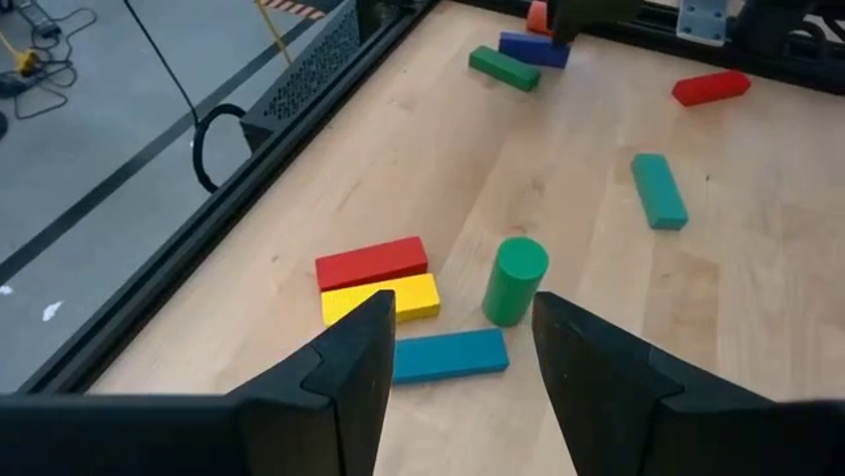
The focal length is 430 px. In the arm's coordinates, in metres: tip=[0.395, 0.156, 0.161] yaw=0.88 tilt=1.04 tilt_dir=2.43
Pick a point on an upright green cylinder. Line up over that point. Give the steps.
Upright green cylinder: pixel (514, 278)
Going straight down, the gripper lands at: (436, 464)
Error right in the picture ≈ 0.042 m
Error up in the picture ≈ 0.083 m
Picture right, in the arm's axes = (cos(yaw), sin(yaw)) = (cos(0.88), sin(0.88)) = (0.637, 0.771)
Picture up, in the arm's axes = (-sin(yaw), cos(yaw)) = (-0.771, 0.637)
Move = error right · picture right + error up · picture up = 0.042 · (0.637, 0.771) + 0.083 · (-0.771, 0.637) = (-0.037, 0.085) m
Target = tip + move = (0.395, 0.156) + (-0.037, 0.085) = (0.358, 0.241) m
Distance to move = √((-0.037)² + 0.085²) = 0.093 m
Lined up before moving (within 0.02 m)? 0.093 ≥ 0.02, so no
